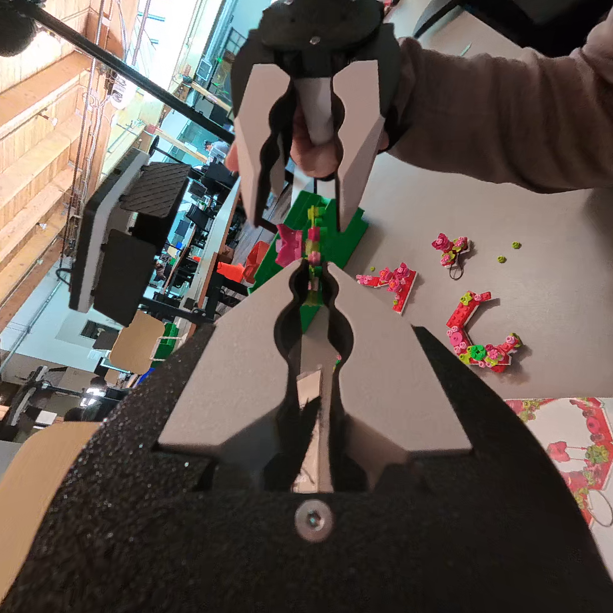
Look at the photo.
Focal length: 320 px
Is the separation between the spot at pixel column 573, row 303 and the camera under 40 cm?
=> Yes.
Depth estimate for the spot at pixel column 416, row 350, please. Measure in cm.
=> 8.7 cm.
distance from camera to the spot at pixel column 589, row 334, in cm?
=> 26.7 cm.
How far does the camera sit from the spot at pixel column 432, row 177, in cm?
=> 52.5 cm.
